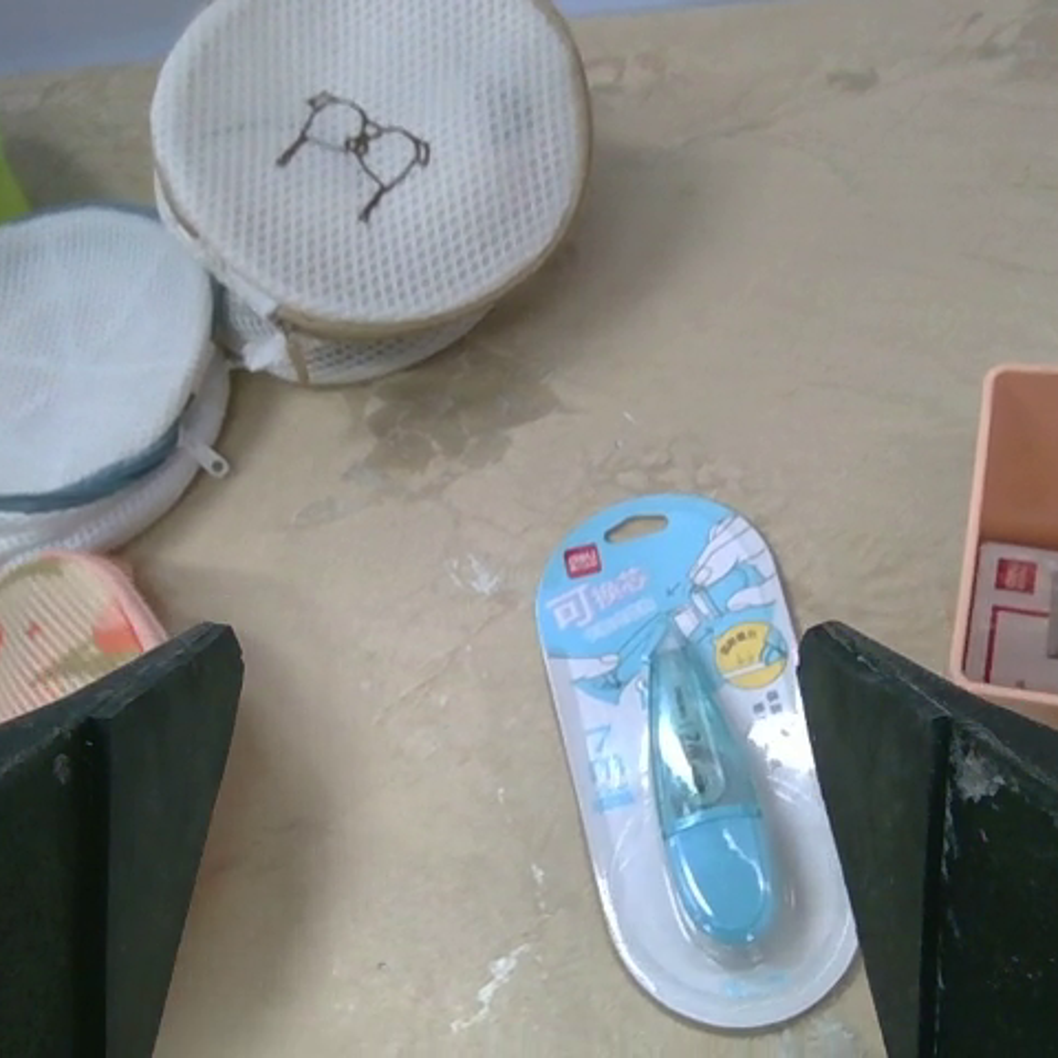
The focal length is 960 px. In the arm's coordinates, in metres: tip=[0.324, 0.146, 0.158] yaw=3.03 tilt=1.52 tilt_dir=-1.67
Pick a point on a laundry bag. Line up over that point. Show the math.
Laundry bag: at (369, 122)
Where the gripper would land: (666, 869)
Offset right in the picture ≈ -0.073 m
Offset up in the picture ≈ 0.259 m
Picture right, in the arm's axes = (cos(yaw), sin(yaw)) = (cos(3.03), sin(3.03)) = (-0.994, 0.111)
Picture up, in the arm's axes = (-sin(yaw), cos(yaw)) = (-0.111, -0.994)
Move = offset right × picture right + offset up × picture up = -0.073 × (-0.994, 0.111) + 0.259 × (-0.111, -0.994) = (0.044, -0.266) m
Target = tip + move = (0.324, 0.146) + (0.044, -0.266) = (0.368, -0.120) m
Length of the move = √(0.044² + (-0.266)²) = 0.270 m
Already lined up (within 0.02 m)? 0.270 ≥ 0.02, so no
